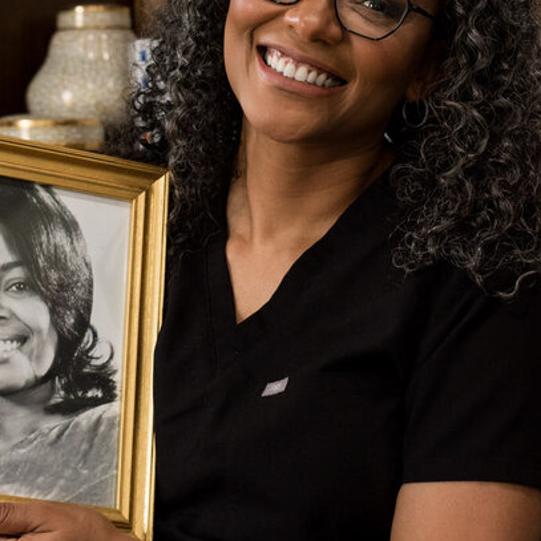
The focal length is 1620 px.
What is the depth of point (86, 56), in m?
2.209
